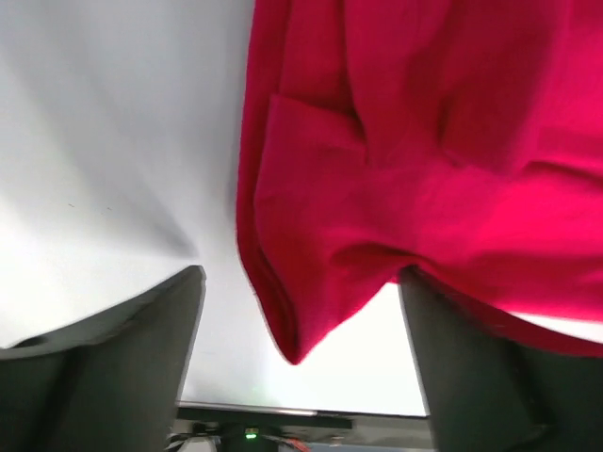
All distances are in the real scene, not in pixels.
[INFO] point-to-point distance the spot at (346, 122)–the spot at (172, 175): 61 mm
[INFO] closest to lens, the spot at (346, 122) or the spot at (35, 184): the spot at (346, 122)
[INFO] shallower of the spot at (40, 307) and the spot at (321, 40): the spot at (321, 40)
